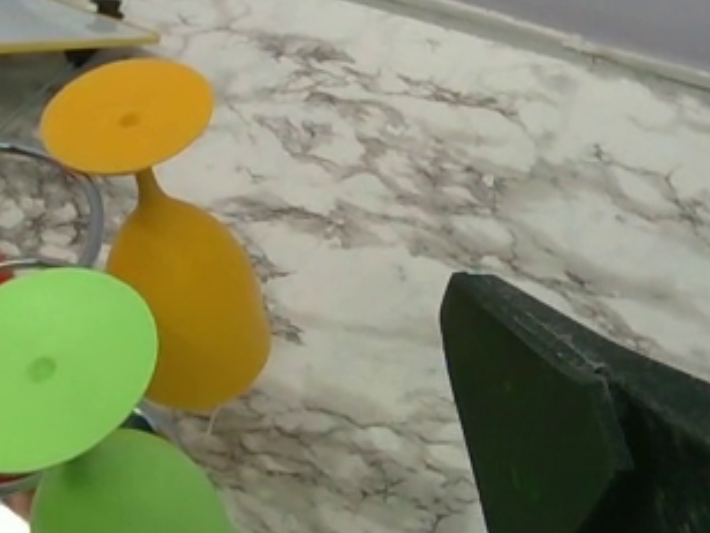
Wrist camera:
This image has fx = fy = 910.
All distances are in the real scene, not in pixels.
Going straight from the spot at 508,227 to the spot at 499,204 covers 2 centimetres.
distance from the spot at 570,418 to the spot at 369,250 is roughly 52 centimetres
Looking through the camera, the spot at 406,460 is about 53 centimetres away.
In camera coordinates, the spot at 570,418 has a depth of 11 centimetres.
In camera coordinates, the spot at 254,284 has a depth of 46 centimetres.
